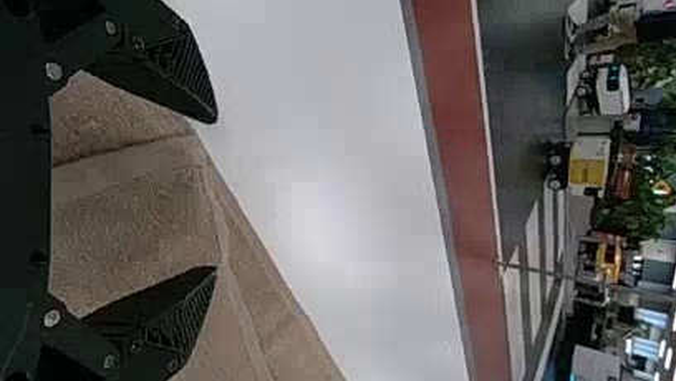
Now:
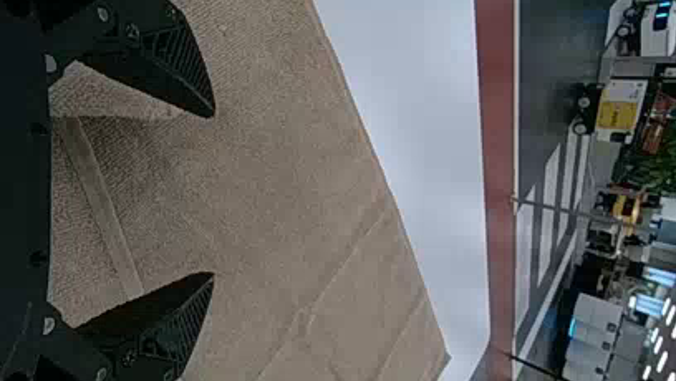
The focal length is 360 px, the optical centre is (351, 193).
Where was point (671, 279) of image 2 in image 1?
[663, 319]
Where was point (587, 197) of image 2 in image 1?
[570, 248]
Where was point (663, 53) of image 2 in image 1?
[619, 112]
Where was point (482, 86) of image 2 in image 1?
[457, 161]
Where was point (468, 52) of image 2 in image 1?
[434, 245]
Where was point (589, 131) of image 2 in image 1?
[563, 186]
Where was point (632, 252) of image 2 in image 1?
[620, 297]
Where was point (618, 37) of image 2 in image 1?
[578, 96]
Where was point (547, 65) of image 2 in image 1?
[517, 131]
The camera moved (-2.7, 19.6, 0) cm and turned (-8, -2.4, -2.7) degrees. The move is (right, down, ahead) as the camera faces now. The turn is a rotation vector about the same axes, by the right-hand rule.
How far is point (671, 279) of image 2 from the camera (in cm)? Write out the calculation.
In image 1: (663, 319)
Lens distortion: small
With the camera's turn undone = (663, 319) rotated by (8, 2.4, 2.7) degrees = (671, 283)
Shift in y = 283 - 279 = 4 px, too small to triangulate
Depth ~ 835.9 cm
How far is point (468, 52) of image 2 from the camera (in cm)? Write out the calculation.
In image 1: (434, 245)
Lens distortion: small
With the camera's turn undone = (434, 245) rotated by (8, 2.4, 2.7) degrees = (448, 199)
Shift in y = 199 - 52 = 147 px
Pixels from centre = 199 - 193 = 6 px
Depth = (focal length * move down - pixels from centre * move ahead) / shift = (360 * 19.6 - 6 * 0) / 147 = (7056 - 0) / 147 = 7056 / 147 = 48.0 cm
